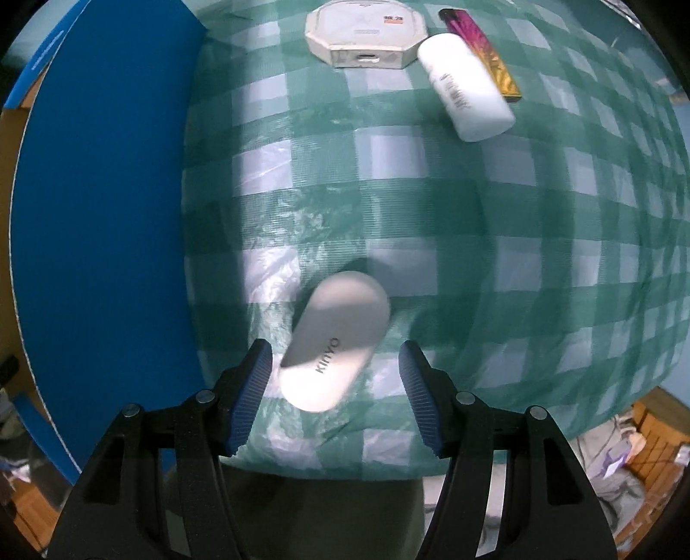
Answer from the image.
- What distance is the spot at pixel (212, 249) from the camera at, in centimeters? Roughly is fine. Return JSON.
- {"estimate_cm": 14}
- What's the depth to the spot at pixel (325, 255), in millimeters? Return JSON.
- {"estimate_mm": 134}
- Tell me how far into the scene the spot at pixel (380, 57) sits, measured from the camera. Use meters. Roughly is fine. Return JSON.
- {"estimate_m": 0.10}
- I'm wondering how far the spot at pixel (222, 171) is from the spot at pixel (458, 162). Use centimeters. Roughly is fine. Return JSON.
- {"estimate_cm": 13}
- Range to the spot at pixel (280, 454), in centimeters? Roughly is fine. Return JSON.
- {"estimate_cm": 15}
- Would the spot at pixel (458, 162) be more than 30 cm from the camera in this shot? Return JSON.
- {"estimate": false}
